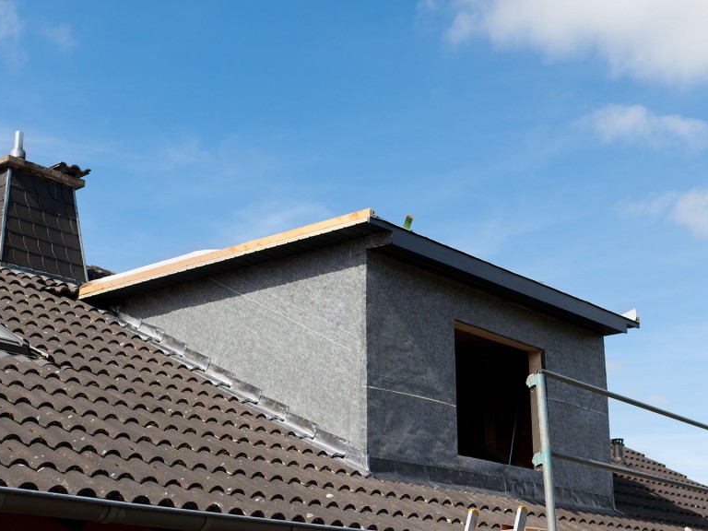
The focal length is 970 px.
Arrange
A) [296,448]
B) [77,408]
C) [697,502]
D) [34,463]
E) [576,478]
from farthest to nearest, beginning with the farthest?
1. [697,502]
2. [576,478]
3. [296,448]
4. [77,408]
5. [34,463]

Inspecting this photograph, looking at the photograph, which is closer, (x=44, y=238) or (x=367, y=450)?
(x=367, y=450)

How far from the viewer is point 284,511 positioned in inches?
247

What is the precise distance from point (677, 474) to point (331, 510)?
33.5ft

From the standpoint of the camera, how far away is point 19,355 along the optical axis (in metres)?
7.67

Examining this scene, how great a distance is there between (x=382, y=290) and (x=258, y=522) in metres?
3.35

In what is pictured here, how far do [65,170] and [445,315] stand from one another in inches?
230

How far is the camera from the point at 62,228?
11905 millimetres

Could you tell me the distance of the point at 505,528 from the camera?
6978mm

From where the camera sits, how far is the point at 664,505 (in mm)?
11946

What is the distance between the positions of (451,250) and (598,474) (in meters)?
3.39

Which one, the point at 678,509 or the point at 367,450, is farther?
the point at 678,509

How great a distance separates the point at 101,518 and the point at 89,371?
2888 mm

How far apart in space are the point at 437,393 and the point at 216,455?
272 centimetres

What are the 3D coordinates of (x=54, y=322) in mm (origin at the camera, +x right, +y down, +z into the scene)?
(-2833, 537, 9185)

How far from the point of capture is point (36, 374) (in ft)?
23.9

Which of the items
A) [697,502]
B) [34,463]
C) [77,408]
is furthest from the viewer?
[697,502]

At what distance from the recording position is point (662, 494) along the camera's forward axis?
12.6 m

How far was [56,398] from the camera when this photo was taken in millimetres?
6895

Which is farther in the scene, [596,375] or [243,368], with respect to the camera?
[596,375]

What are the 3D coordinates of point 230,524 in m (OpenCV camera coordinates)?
(-0.74, 1.55, 5.79)

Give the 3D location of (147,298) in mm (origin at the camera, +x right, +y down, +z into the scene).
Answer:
(-2242, 355, 10504)

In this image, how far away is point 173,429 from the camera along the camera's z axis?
23.9 feet
